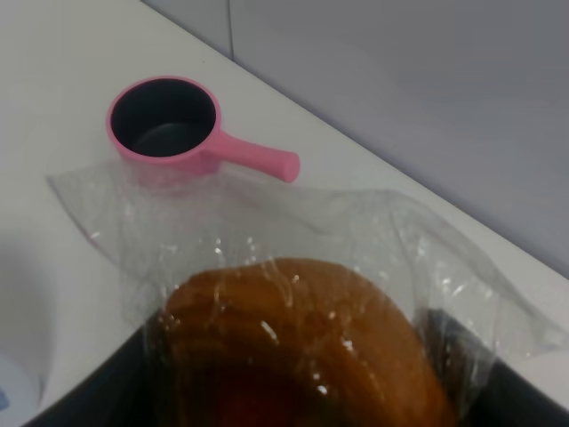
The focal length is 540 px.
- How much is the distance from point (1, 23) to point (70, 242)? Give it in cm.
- around 28.8 cm
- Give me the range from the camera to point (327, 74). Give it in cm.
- around 46.3 cm
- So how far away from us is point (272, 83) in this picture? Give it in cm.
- around 52.8 cm
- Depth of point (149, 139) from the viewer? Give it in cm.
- around 45.5 cm
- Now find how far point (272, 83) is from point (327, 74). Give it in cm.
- around 8.2 cm
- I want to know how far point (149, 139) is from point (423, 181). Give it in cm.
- around 23.4 cm
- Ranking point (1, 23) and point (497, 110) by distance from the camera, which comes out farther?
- point (1, 23)
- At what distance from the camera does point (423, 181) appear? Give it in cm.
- around 46.3 cm
